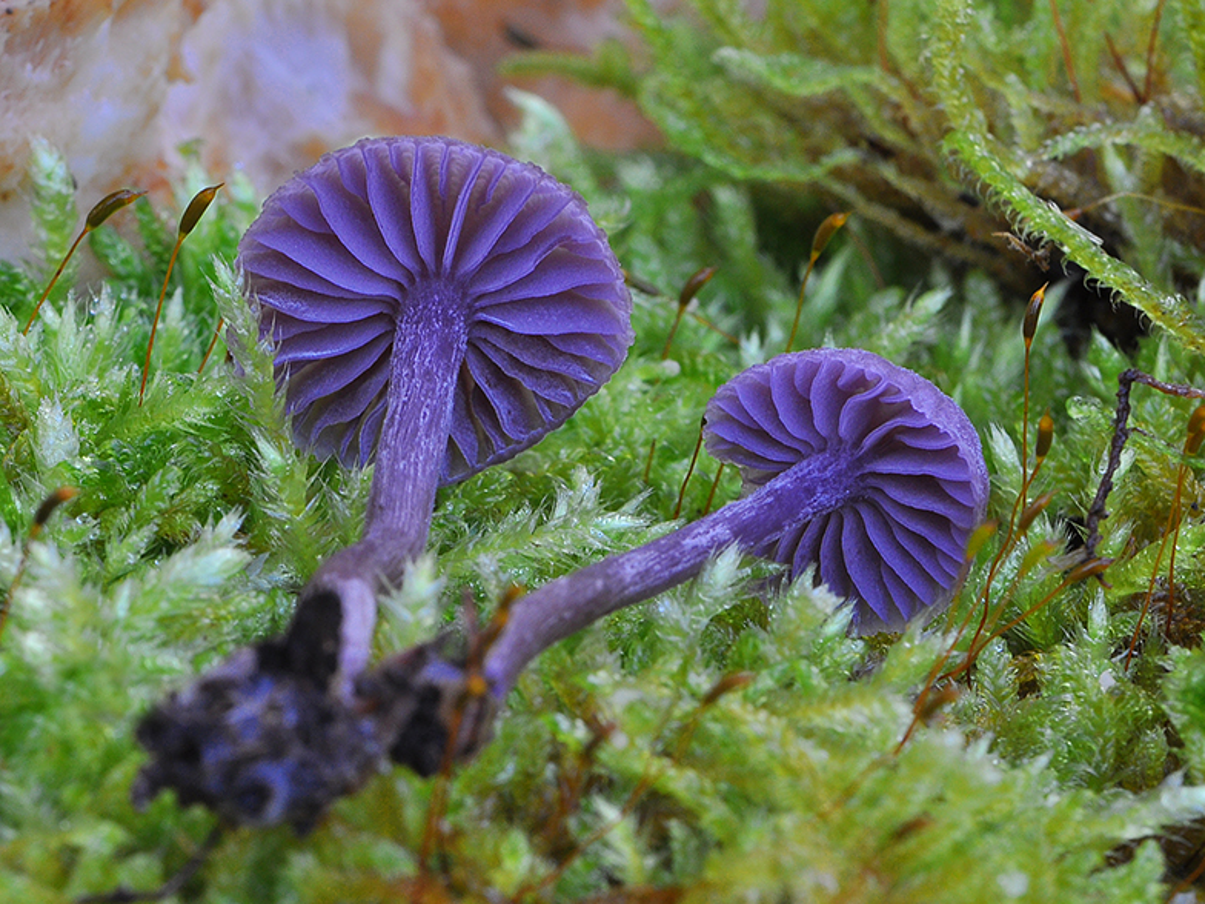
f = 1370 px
**Question:** What is the real-world size of the smaller purple mushroom at pixel <801, 511> at its longest in millimetres? Tell me briefly.
**Answer:** 43 mm end to end.

**Question:** Wider than 40 mm? I mean the smaller purple mushroom at pixel <801, 511>. (Y/N)
**Answer:** N

**Question:** How much is the width of the mushroom stem at pixel <398, 474> in millimetres? Tell me briefly.
**Answer:** Around 4 mm, I'd say.

